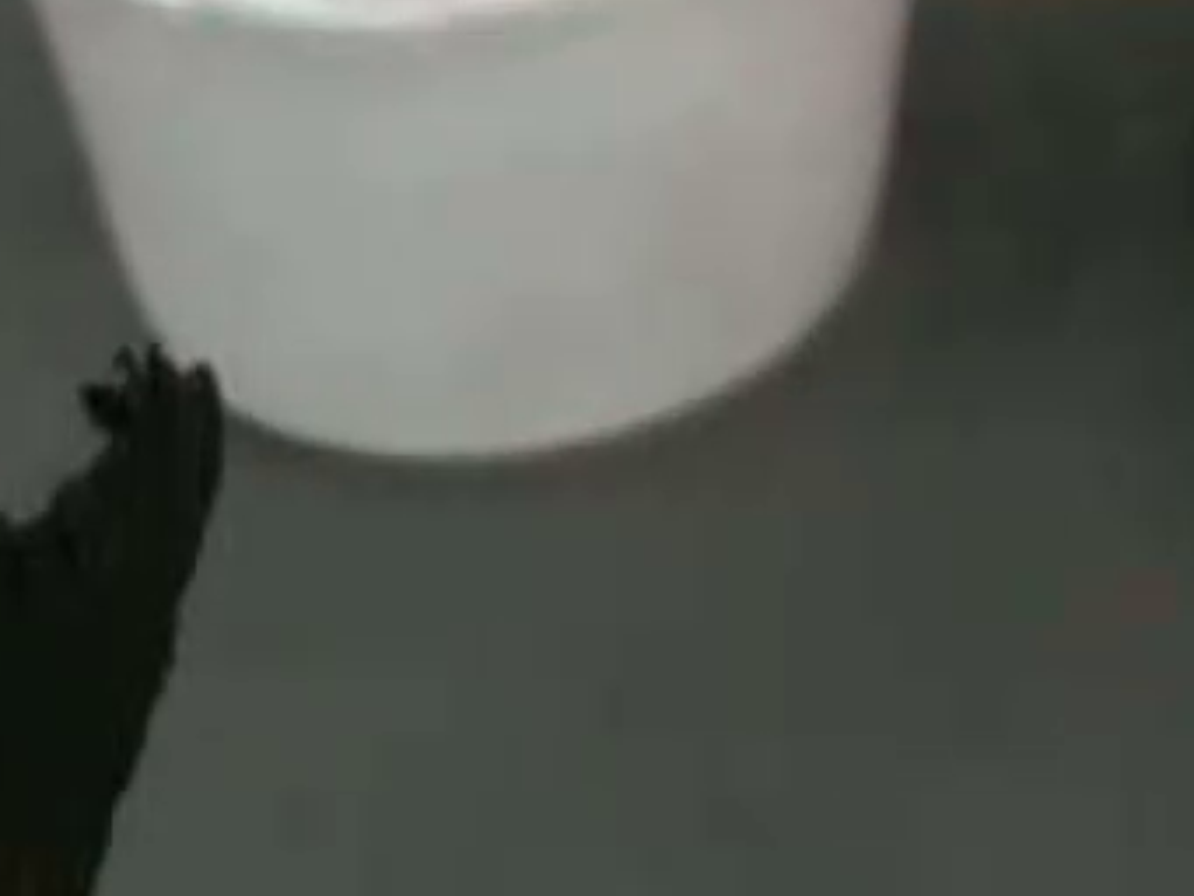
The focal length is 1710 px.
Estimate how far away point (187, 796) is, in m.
0.317
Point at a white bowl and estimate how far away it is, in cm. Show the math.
Position in the image: (463, 194)
Edges: (47, 38), (901, 38)
Size in pixels = 901 - 47 = 854 px
Physical size ~ 18.2 cm
Depth = focal length * physical size / size in pixels = 1710 * 18.2 / 854 = 36.4 cm
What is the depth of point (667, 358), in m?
0.378
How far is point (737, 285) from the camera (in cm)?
37.8
